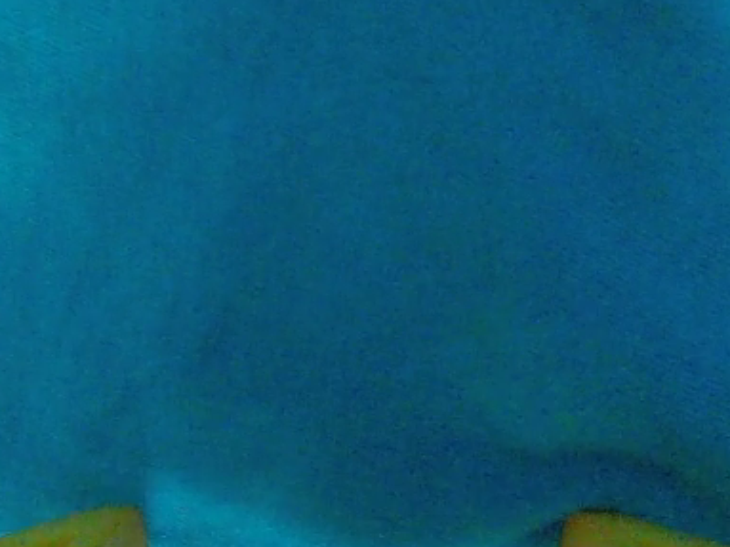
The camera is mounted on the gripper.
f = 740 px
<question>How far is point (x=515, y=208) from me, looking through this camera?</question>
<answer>The estimated depth of point (x=515, y=208) from the camera is 0.082 metres.</answer>
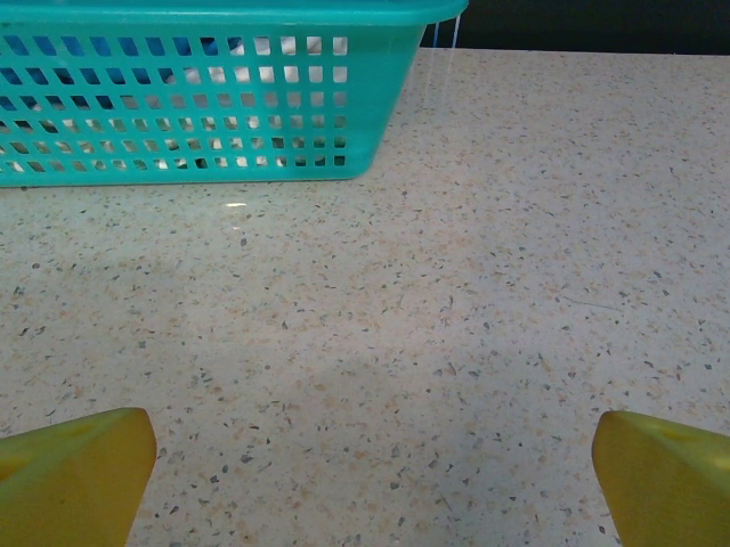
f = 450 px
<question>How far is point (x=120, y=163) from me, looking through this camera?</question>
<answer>The estimated depth of point (x=120, y=163) from the camera is 0.239 metres.</answer>
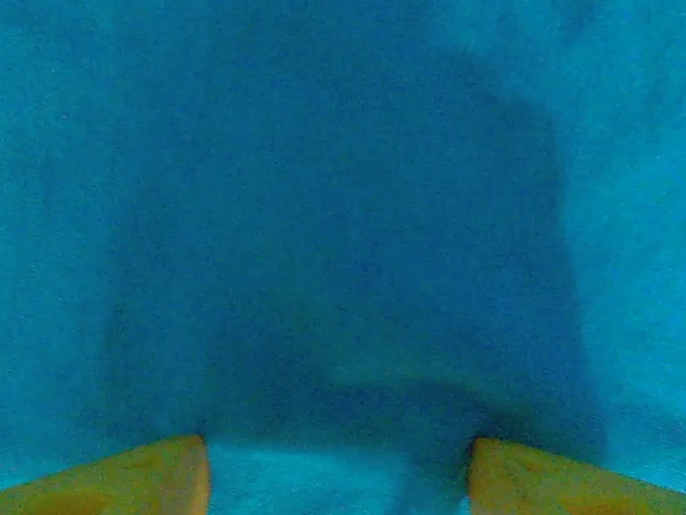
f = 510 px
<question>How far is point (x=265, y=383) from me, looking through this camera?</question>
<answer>The estimated depth of point (x=265, y=383) from the camera is 0.087 metres.</answer>
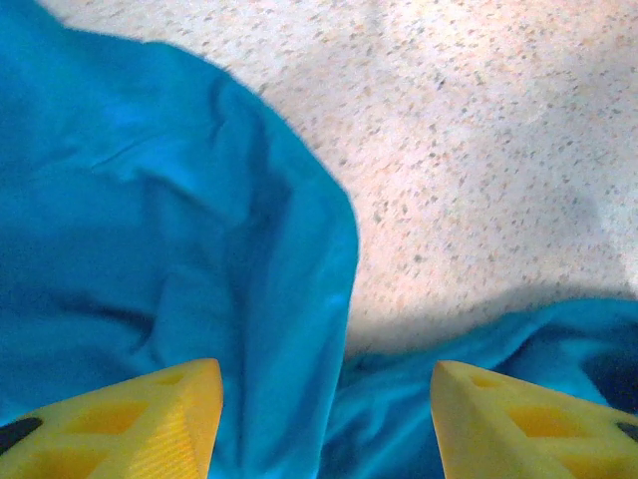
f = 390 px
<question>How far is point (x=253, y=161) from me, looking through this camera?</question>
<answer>The estimated depth of point (x=253, y=161) from the camera is 0.201 metres.</answer>
